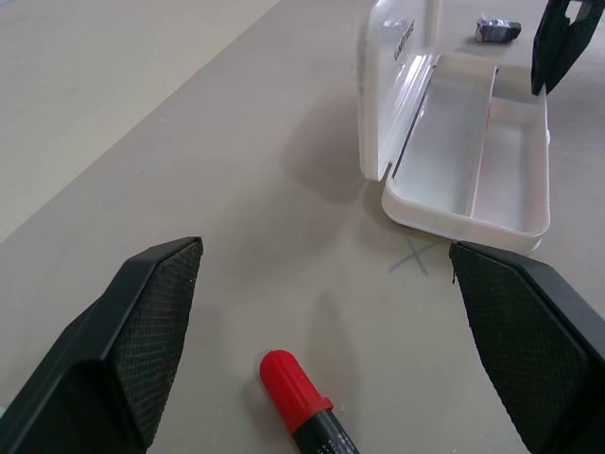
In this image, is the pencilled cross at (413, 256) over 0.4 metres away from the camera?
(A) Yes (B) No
(B) No

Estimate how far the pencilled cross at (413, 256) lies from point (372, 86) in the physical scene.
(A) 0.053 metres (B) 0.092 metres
(B) 0.092 metres

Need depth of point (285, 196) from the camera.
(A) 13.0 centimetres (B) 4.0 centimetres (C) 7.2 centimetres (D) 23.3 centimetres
(D) 23.3 centimetres

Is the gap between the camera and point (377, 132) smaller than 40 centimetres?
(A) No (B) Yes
(B) Yes

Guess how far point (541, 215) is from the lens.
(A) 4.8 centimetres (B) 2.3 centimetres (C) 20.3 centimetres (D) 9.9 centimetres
(C) 20.3 centimetres

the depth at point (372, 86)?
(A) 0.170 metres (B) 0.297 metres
(A) 0.170 metres

